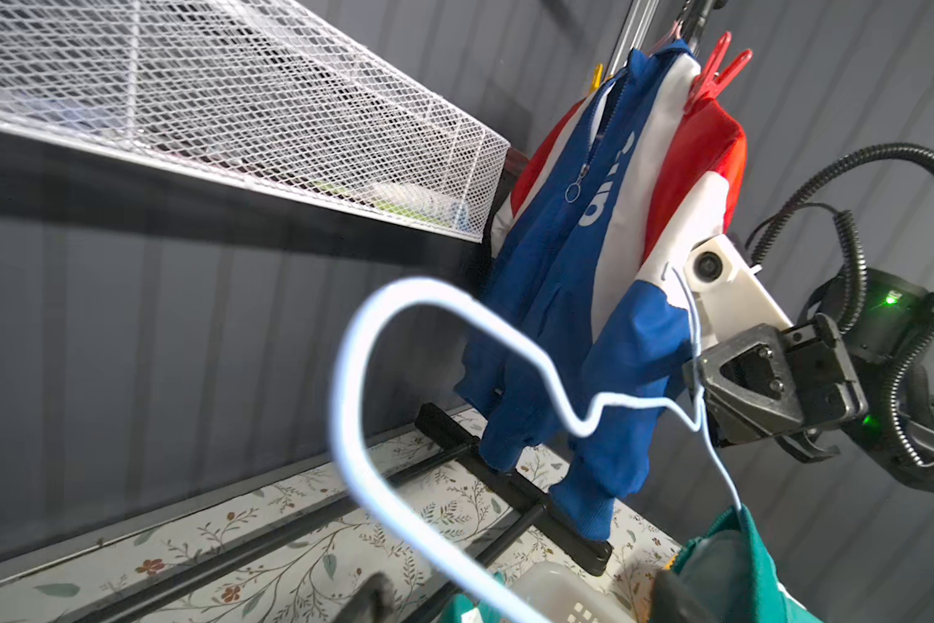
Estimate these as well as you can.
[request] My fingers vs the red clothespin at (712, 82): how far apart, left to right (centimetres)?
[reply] 17.1 cm right
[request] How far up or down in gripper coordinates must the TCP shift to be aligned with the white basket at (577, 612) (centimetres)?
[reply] 30.9 cm down
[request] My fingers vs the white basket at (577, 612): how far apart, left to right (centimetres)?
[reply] 6.0 cm right
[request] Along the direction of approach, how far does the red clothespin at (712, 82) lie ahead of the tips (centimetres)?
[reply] Around 36.2 cm
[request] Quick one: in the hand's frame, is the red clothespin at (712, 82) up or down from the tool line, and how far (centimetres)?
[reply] 12.6 cm up
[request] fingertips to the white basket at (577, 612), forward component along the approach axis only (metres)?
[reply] Around 0.197 m
